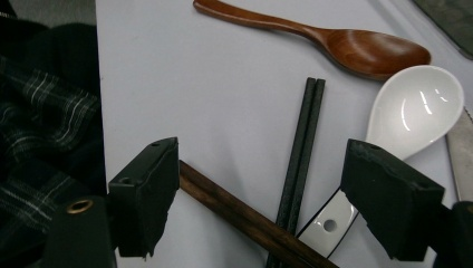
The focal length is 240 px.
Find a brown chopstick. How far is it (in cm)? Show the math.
Position in the image: (267, 233)
Edges: (244, 234), (258, 213)
Apparent size = sqrt((258 - 244)**2 + (234 - 213)**2) = 25 px
Actual size ~ 1.2 cm
Distance = focal length * actual size / apparent size = 240 * 1.2 / 25 = 11.5 cm
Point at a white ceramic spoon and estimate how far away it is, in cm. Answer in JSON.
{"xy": [420, 102], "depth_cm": 13.9}
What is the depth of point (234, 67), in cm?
17.9
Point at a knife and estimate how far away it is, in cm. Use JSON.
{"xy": [460, 134], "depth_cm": 14.3}
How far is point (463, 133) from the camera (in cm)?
14.3
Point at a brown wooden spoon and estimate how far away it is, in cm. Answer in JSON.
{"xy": [375, 54], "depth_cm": 15.6}
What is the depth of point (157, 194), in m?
0.074
